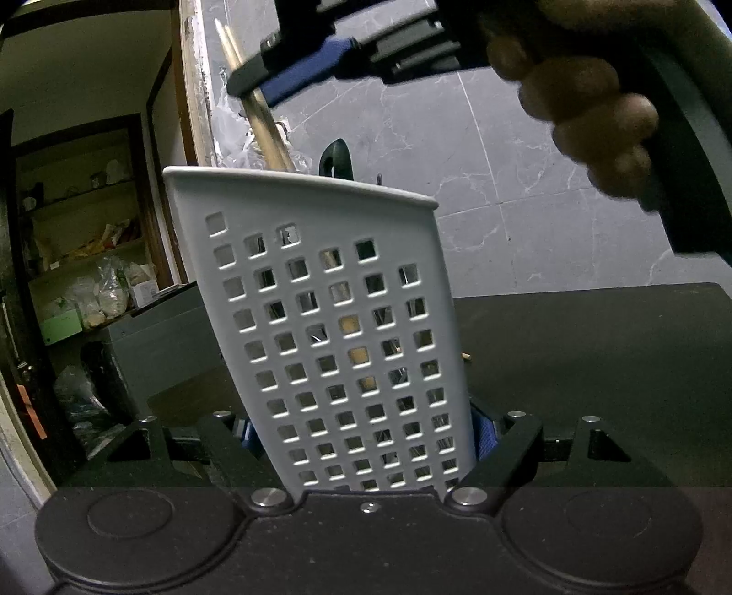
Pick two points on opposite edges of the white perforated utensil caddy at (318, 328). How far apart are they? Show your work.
Real size ≈ 6.7 cm
Opposite edges: (219, 345), (452, 307)
Apparent size = sqrt((452 - 219)^2 + (345 - 307)^2) = 236 px
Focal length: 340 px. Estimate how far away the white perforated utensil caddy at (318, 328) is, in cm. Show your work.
Depth = focal length * real size / apparent size = 340 * 6.7 / 236 = 9.7 cm
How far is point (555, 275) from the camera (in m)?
0.450
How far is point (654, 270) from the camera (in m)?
0.345
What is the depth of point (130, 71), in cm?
119.0
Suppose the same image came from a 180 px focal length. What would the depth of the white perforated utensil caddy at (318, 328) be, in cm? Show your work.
Depth = focal length * real size / apparent size = 180 * 6.7 / 236 = 5.1 cm
